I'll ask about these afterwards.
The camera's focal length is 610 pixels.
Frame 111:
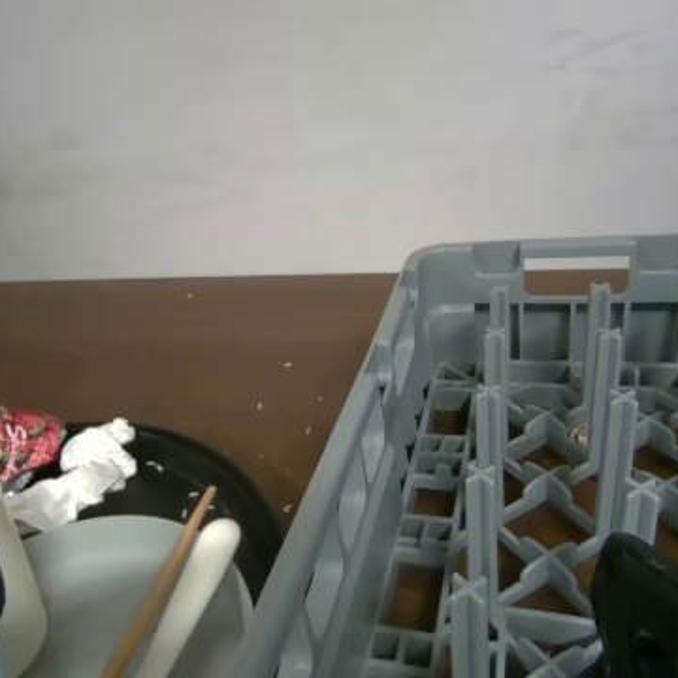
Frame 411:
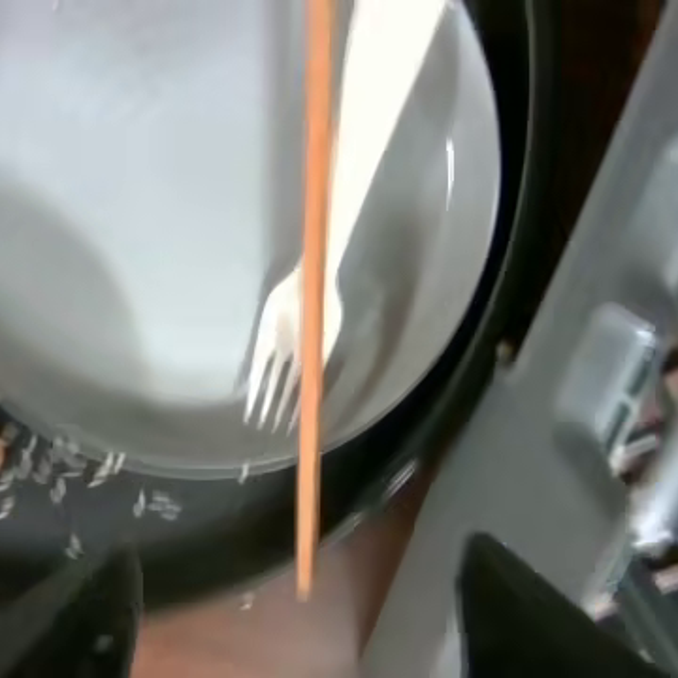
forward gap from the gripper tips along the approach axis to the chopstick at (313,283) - 10.2 centimeters
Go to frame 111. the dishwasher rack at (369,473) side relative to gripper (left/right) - Right
